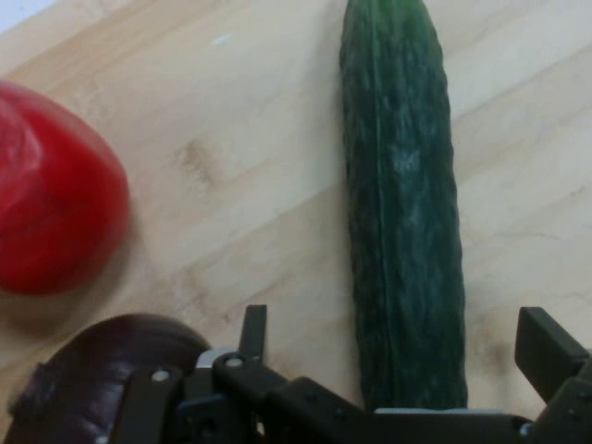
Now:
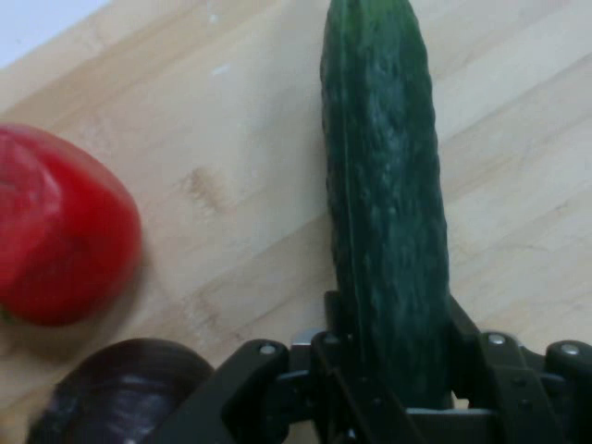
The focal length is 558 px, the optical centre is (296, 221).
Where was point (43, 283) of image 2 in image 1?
[19, 245]
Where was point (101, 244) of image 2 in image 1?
[83, 209]
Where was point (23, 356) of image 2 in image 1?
[5, 327]
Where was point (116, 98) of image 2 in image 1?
[112, 65]
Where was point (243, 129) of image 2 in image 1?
[242, 100]
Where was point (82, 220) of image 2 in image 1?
[64, 182]
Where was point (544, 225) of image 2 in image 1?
[557, 211]
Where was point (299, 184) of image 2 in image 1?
[298, 160]
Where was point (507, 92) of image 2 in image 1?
[523, 70]
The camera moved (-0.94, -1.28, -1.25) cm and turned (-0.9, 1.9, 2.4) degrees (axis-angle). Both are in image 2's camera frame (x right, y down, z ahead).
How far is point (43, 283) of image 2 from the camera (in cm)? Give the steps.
Match in image 1: (19, 245)
Lens distortion: small
Without the rotation = (19, 245) rotated by (0.9, -1.9, -2.4) degrees = (-3, 249)
Shift in x = -3 - 43 = -46 px
Pixels from centre = -3 - 296 = -299 px
Depth = (focal length × move right - pixels from centre × move ahead) / shift = (558 × (-0.94) - (-299) × (-1.25)) / (-46) = (-524.52 - 373.75) / (-46) = -898.27 / (-46) = 19.5 cm
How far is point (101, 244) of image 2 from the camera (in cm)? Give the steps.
Match in image 1: (83, 209)
Lens distortion: small
Without the rotation = (83, 209) rotated by (0.9, -1.9, -2.4) degrees = (61, 209)
Shift in x = 61 - 101 = -40 px
Pixels from centre = 61 - 296 = -235 px
Depth = (focal length × move right - pixels from centre × move ahead) / shift = (558 × (-0.94) - (-235) × (-1.25)) / (-40) = (-524.52 - 293.75) / (-40) = -818.27 / (-40) = 20.5 cm
